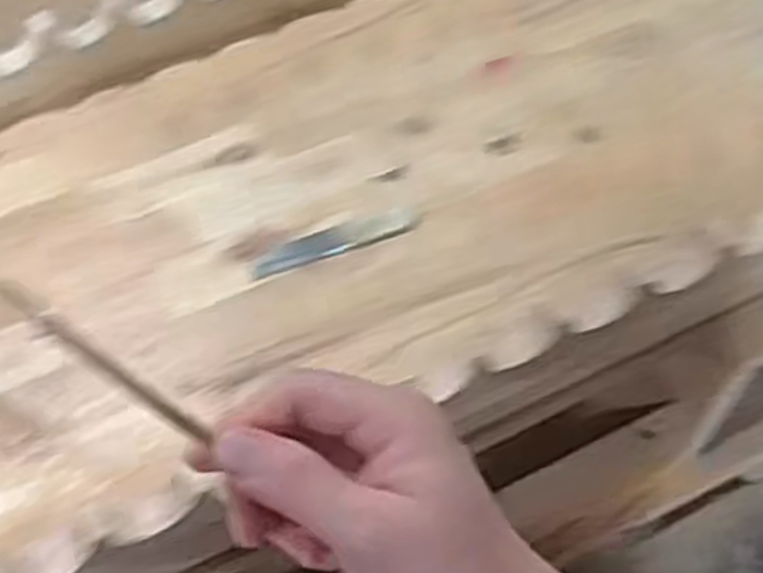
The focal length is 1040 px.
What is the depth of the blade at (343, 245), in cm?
60.5
